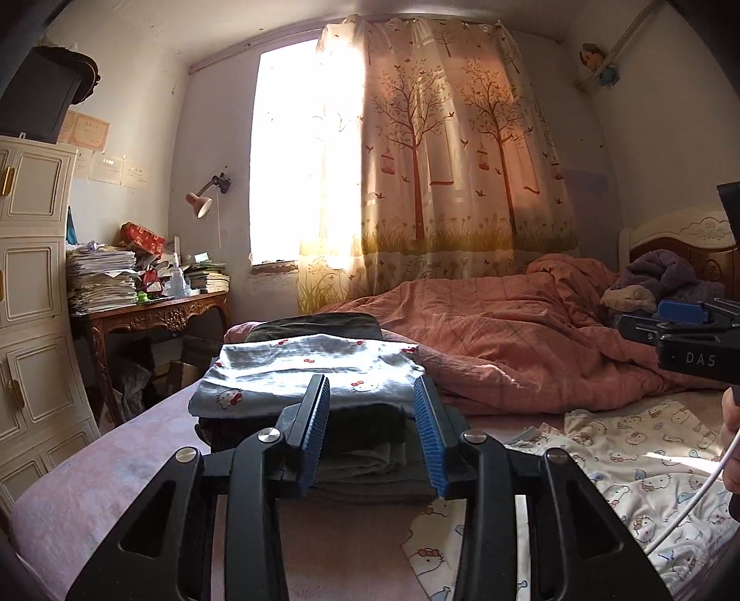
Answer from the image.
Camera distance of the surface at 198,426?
0.303 meters.
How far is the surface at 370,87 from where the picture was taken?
1.210 meters.
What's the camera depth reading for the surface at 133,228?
1.057 meters.
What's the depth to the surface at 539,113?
1.144 meters.
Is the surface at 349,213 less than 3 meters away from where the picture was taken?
Yep.
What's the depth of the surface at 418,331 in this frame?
0.901 meters.
